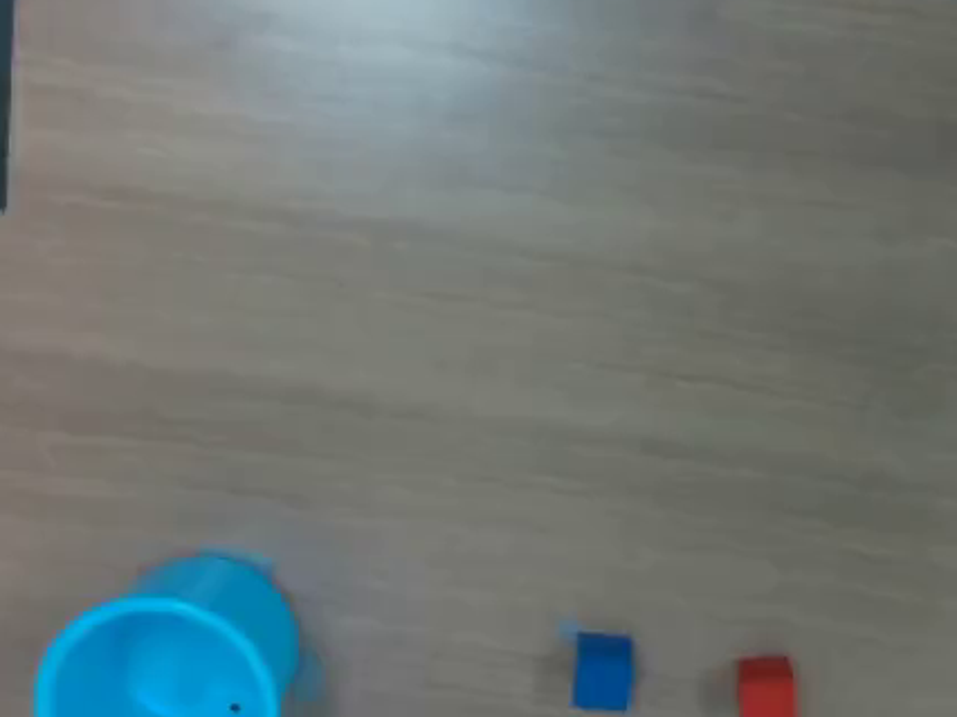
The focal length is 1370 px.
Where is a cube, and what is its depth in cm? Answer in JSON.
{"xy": [767, 695], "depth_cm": 62.3}
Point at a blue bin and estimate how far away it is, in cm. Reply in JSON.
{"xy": [162, 684], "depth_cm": 64.2}
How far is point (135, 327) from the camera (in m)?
0.608
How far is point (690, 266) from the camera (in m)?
0.606
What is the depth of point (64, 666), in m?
0.575
